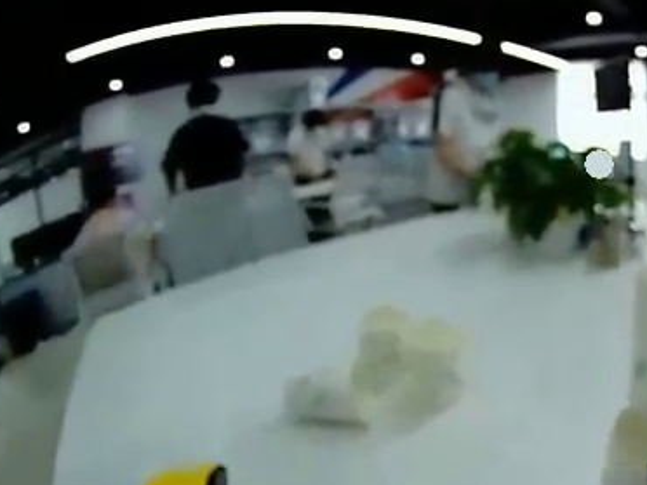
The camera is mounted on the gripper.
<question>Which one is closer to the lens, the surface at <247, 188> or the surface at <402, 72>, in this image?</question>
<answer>surface at <247, 188></answer>
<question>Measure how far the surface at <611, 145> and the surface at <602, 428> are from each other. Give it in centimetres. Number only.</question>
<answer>567</answer>
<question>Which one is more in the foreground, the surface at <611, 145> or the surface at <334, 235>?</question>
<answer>surface at <334, 235></answer>
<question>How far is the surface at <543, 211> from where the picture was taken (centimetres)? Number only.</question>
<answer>71</answer>
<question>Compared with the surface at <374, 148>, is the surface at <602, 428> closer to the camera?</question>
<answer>yes</answer>
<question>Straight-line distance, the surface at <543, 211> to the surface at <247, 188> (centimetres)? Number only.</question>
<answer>86</answer>
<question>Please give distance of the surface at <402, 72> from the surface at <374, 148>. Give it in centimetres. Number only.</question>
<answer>157</answer>
